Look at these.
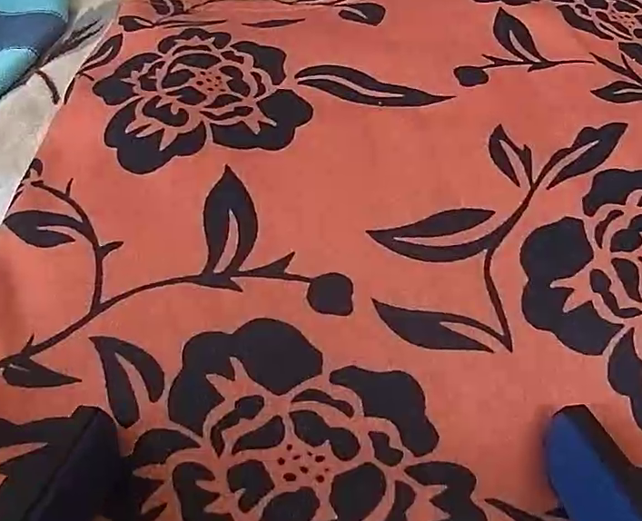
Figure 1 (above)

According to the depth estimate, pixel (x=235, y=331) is 129 mm from the camera.
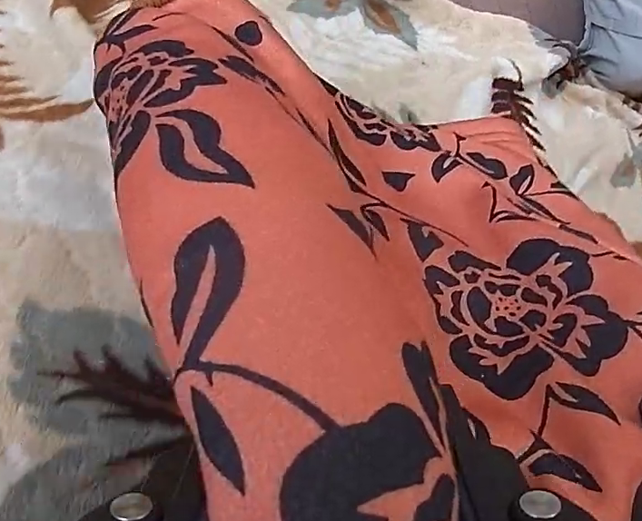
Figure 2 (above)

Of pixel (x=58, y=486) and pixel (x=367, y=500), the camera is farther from pixel (x=58, y=486).
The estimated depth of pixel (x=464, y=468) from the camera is 89 mm.
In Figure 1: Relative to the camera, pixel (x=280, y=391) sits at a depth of 120 mm.
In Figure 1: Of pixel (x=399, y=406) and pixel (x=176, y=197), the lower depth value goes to pixel (x=399, y=406).
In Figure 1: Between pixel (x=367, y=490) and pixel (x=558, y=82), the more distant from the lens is pixel (x=558, y=82).
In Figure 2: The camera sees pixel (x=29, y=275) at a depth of 195 mm.
